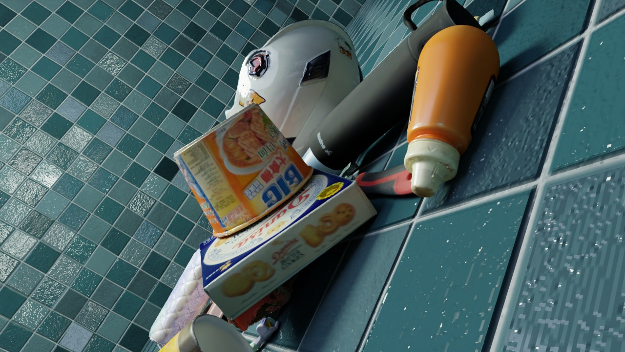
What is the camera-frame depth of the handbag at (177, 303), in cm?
89.4
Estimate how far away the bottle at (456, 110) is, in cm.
36.4
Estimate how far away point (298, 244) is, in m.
0.490
